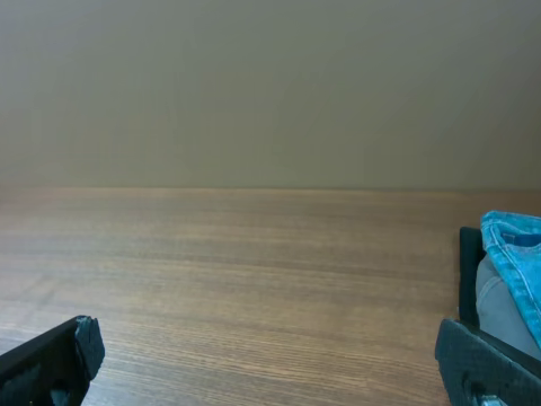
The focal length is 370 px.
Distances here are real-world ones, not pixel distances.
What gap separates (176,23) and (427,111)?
1.316ft

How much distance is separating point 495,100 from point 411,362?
15.71 inches

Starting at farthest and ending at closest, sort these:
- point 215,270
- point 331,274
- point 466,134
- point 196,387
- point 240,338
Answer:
point 466,134
point 215,270
point 331,274
point 240,338
point 196,387

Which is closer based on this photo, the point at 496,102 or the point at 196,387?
the point at 196,387

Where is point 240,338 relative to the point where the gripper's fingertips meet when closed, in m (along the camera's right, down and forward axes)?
(-0.027, 0.093, 0.248)

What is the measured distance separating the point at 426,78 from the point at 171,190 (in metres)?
0.469

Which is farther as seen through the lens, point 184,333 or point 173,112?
point 173,112

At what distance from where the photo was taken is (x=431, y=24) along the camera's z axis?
1.586 ft

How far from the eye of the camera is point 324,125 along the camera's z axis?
581 mm

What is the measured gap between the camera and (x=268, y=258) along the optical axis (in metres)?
0.457

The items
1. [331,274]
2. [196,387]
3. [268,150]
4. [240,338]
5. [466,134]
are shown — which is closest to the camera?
[196,387]

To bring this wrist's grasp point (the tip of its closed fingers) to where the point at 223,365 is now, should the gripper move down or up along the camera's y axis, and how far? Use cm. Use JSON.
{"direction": "down", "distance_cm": 10.7}

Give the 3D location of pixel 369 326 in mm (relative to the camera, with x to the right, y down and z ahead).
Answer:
(92, 116, 342)

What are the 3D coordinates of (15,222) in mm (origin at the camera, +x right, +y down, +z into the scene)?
(-441, 34, 625)

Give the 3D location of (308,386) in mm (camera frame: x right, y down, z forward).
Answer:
(30, 146, 291)

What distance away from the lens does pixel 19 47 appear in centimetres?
63.4

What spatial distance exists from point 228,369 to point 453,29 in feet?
1.622

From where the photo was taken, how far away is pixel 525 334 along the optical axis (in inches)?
10.50

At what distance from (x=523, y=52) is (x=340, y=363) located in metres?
0.462

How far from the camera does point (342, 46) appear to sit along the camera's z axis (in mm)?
520

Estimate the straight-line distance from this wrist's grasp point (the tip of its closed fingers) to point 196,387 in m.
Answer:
0.242

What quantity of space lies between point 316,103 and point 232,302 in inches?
13.16

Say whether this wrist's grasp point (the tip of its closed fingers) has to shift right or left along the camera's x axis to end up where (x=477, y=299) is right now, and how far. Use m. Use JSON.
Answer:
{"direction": "right", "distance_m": 0.180}

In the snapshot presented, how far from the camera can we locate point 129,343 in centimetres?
34.9

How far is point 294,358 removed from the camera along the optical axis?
317 millimetres

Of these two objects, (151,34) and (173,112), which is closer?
(151,34)

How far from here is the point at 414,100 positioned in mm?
534
